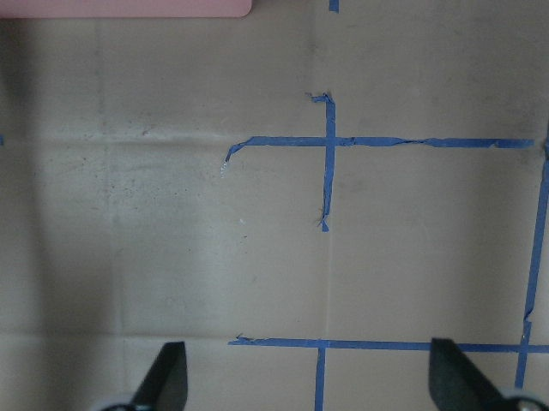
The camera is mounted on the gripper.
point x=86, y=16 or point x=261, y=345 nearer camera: point x=86, y=16
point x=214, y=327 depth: 48 cm
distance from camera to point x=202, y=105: 44 cm
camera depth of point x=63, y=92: 44 cm
